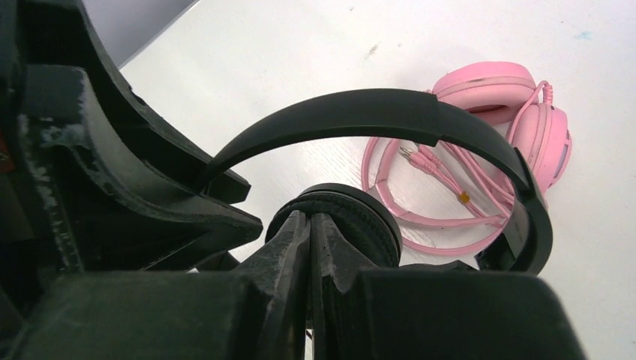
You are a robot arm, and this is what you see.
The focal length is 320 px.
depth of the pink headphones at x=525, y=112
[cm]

30.5

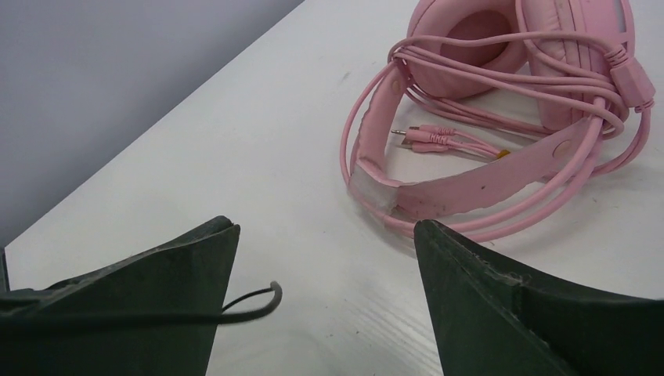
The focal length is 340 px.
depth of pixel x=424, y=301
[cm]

20.5

